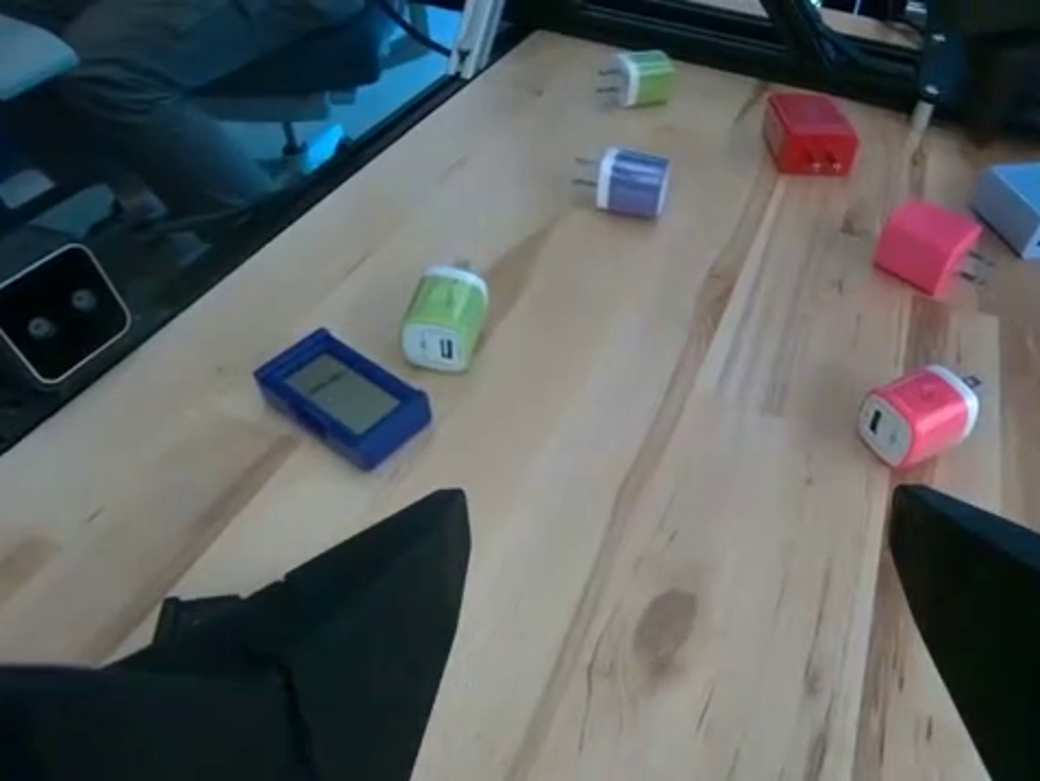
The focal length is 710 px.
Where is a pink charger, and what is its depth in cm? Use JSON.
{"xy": [921, 412], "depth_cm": 27.3}
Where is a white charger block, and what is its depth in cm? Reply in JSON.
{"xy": [1032, 205], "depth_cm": 38.9}
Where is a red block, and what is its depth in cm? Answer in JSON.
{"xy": [810, 133], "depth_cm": 42.7}
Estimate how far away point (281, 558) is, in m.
0.241
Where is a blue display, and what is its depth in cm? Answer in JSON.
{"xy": [325, 388], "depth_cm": 27.8}
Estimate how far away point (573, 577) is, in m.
0.245
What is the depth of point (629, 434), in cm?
29.1
